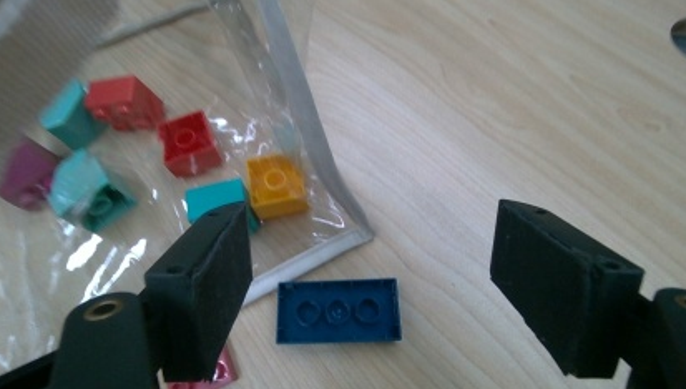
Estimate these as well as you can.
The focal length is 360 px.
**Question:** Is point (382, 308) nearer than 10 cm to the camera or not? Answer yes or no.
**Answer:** No.

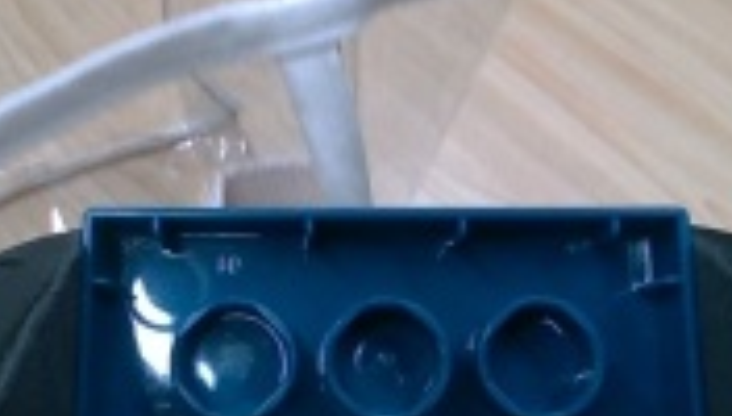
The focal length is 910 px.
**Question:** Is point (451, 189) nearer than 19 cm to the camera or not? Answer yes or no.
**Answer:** No.

